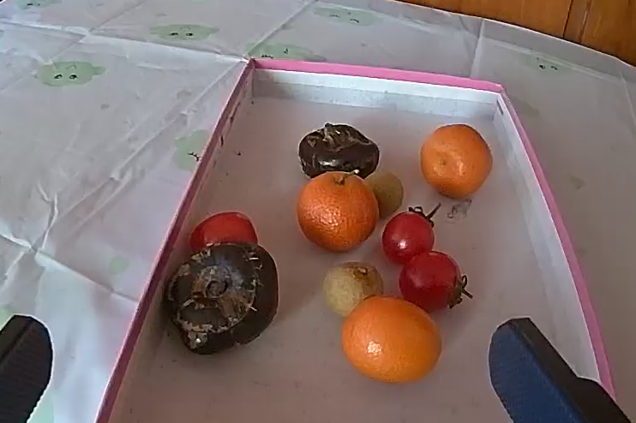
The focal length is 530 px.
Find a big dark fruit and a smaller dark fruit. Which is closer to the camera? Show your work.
Big dark fruit: pixel (220, 296), depth: about 20.5 cm
Smaller dark fruit: pixel (339, 151), depth: about 28.9 cm
Comparison: 20.5 < 28.9
Answer: big dark fruit
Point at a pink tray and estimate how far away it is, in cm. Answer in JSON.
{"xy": [481, 267], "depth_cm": 25.3}
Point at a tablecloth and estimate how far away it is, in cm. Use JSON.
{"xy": [0, 125], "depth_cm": 36.1}
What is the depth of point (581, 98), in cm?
41.7
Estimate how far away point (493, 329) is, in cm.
22.1
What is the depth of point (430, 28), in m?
0.512
